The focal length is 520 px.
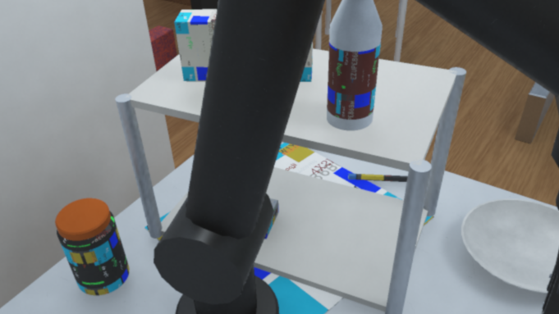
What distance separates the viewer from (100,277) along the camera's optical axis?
0.71 metres

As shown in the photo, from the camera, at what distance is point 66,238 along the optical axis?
668 millimetres

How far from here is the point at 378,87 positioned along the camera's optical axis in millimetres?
680

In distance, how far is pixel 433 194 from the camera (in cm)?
82.3

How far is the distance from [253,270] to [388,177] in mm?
381

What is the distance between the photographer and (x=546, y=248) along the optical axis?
791mm

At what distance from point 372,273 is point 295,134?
0.27 metres

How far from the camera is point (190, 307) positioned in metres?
0.67

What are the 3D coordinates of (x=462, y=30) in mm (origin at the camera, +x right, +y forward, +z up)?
(123, 362, 85)

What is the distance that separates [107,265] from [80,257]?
3.9 cm

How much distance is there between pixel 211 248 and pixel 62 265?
0.39 meters

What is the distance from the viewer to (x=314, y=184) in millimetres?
903

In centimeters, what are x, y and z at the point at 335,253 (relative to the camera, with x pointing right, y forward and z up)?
(8.2, 77.5, -14.4)

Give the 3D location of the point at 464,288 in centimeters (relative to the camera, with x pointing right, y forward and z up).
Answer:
(25.7, 73.9, -18.4)

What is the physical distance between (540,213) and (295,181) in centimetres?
38.4

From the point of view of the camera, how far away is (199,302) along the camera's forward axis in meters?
0.62

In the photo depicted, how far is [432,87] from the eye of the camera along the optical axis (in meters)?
0.68
